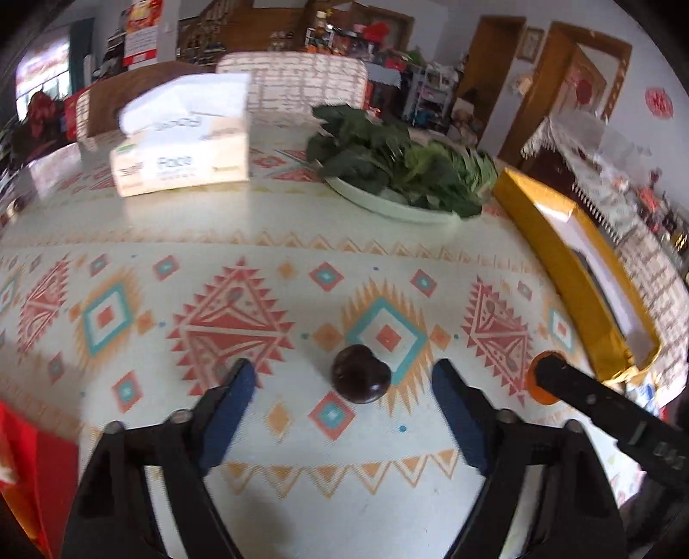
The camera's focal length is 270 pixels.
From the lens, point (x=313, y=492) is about 3.7 inches away.
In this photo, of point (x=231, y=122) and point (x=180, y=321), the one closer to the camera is point (x=180, y=321).
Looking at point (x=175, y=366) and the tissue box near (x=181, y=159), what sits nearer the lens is point (x=175, y=366).
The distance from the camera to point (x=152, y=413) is 3.8 inches.
